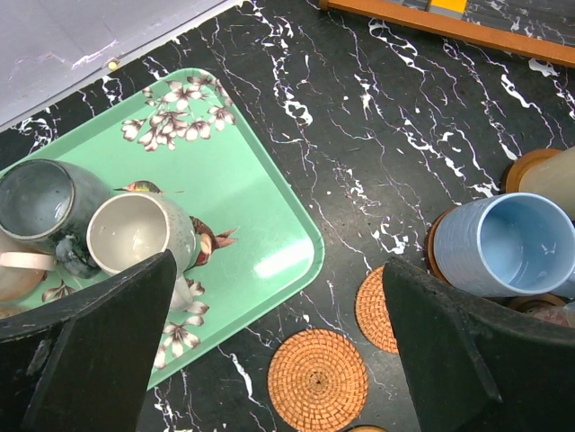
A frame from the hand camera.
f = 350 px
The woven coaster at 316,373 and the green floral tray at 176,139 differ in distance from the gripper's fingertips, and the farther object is the green floral tray.
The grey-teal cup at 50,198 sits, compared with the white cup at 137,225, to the left in the photo.
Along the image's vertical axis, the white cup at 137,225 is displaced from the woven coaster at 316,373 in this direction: up.
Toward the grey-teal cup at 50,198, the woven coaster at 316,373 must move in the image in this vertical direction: up.
